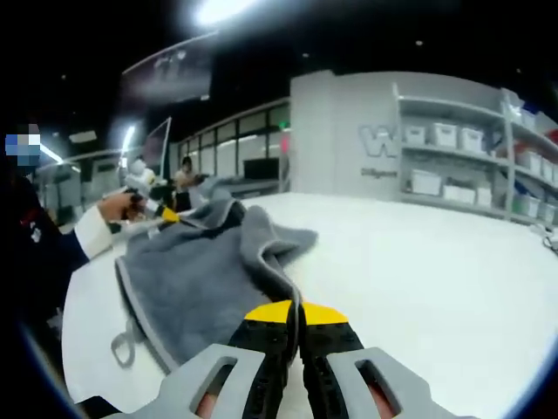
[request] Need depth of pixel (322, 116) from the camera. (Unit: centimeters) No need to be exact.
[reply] In camera coordinates, pixel (322, 116) has a depth of 246 centimeters.
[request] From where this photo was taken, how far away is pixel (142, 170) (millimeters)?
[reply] Pixel (142, 170) is at a depth of 333 millimeters.
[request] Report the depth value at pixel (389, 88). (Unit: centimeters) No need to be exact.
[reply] The distance from the camera to pixel (389, 88) is 193 centimeters.
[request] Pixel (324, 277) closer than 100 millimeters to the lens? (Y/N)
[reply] N.
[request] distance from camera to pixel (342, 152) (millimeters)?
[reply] The distance from the camera to pixel (342, 152) is 2542 millimeters.
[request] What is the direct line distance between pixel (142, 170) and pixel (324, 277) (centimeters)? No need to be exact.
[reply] The distance from pixel (142, 170) to pixel (324, 277) is 46 centimeters.
